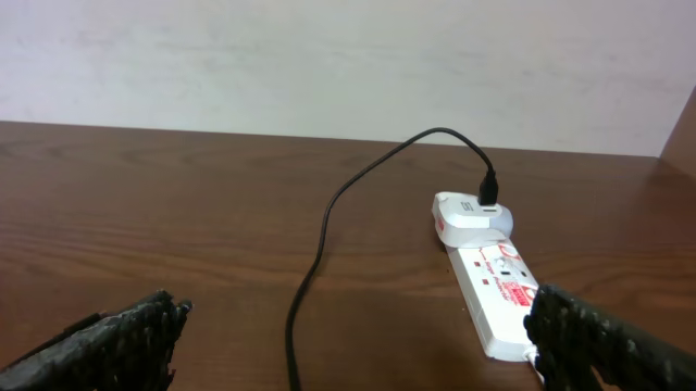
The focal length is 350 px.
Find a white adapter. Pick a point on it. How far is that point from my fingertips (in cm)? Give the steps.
Where the fingertips would meet: pixel (343, 323), depth ~ 9.5 cm
White adapter: pixel (498, 286), depth ~ 30.3 cm
Forward = object depth - fingertip depth = 30.3 - 9.5 = 20.8 cm
Right of the fingertips ~ 13.3 cm
Down from the fingertips ~ 4.5 cm
Straight-line distance = sqrt(forward**2 + right**2 + down**2) = sqrt(20.8**2 + 13.3**2 + 4.5**2) = 25.1 cm
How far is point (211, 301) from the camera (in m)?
0.308
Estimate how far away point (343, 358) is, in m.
0.268
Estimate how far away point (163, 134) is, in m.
0.609
